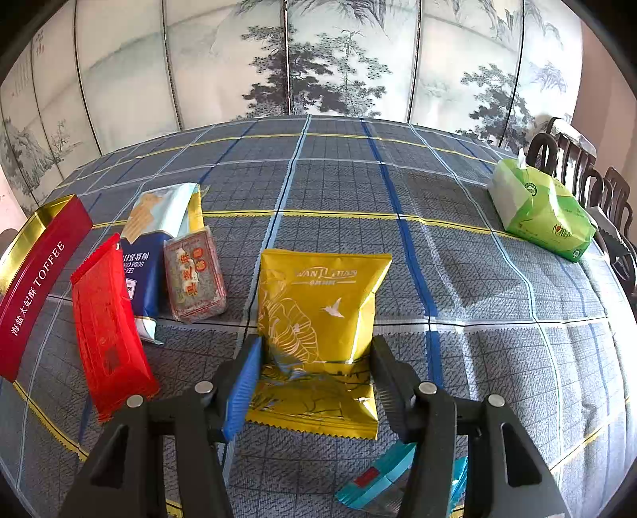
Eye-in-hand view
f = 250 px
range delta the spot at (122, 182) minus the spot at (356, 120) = -12.6 centimetres
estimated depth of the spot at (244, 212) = 20.4 centimetres
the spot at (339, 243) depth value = 17.8 centimetres
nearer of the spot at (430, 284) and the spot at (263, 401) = The spot at (263, 401)
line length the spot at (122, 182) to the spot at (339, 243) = 36.7 centimetres
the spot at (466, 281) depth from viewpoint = 15.3 centimetres
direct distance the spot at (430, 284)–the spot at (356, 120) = 40.6 centimetres
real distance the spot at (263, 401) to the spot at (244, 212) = 15.7 centimetres
